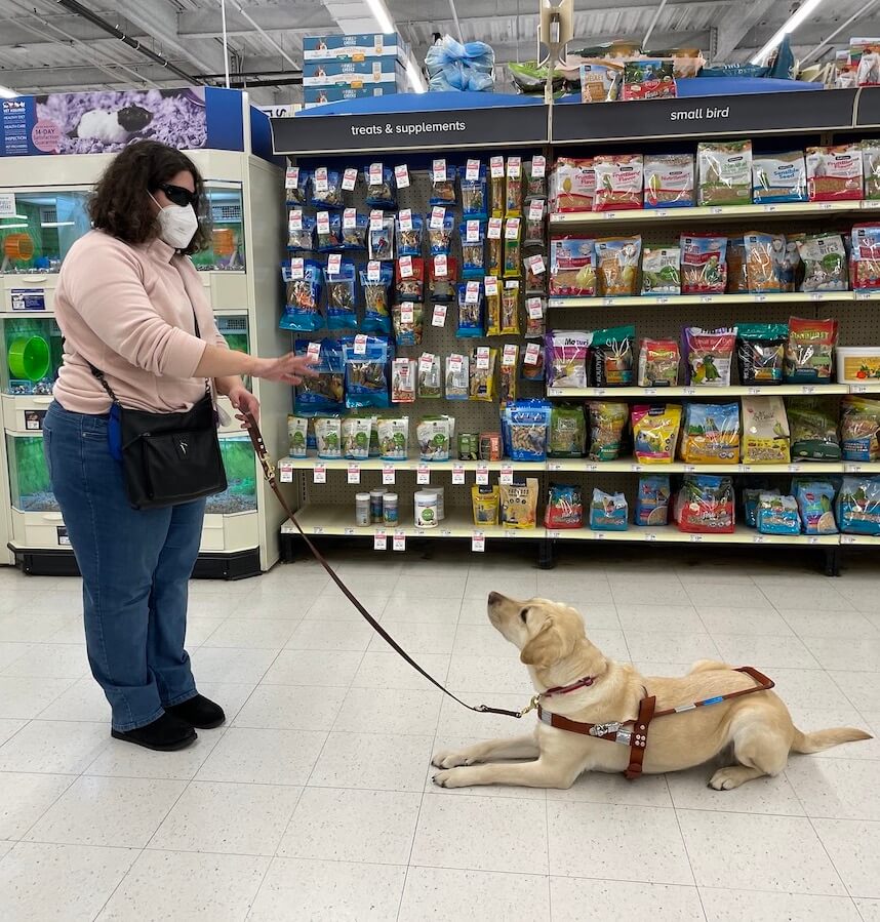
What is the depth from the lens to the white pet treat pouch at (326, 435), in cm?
457.8
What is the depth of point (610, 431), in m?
4.359
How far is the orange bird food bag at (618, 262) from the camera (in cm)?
420.7
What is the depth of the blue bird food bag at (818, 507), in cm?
424.6
